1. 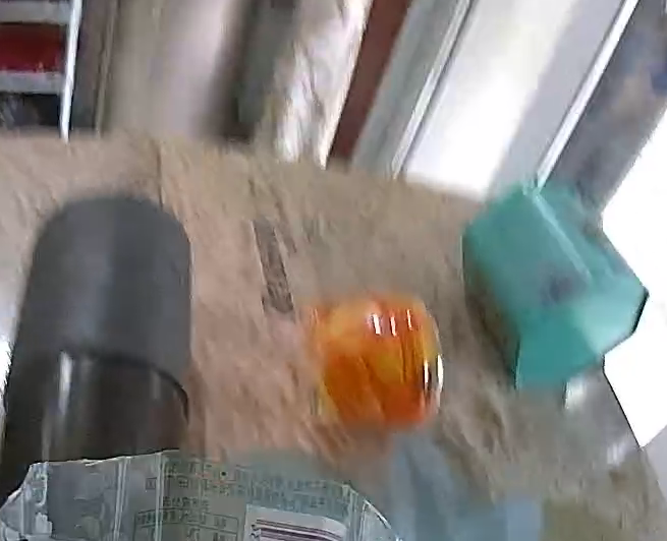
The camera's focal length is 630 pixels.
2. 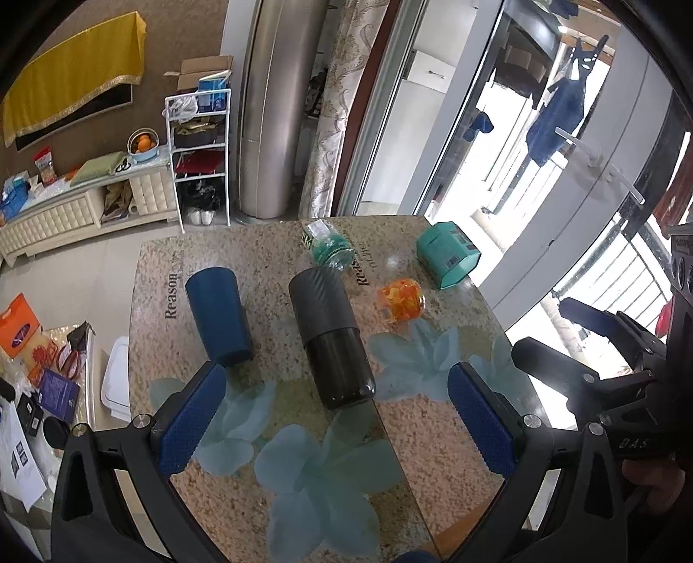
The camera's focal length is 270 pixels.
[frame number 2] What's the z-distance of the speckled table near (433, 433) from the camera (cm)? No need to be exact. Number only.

31

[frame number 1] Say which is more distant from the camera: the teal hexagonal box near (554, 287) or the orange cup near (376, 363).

teal hexagonal box

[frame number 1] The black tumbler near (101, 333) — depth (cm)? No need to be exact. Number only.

21

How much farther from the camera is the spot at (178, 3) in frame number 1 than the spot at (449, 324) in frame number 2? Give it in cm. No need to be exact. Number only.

82

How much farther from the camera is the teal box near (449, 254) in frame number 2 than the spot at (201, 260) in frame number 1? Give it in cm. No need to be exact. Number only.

6

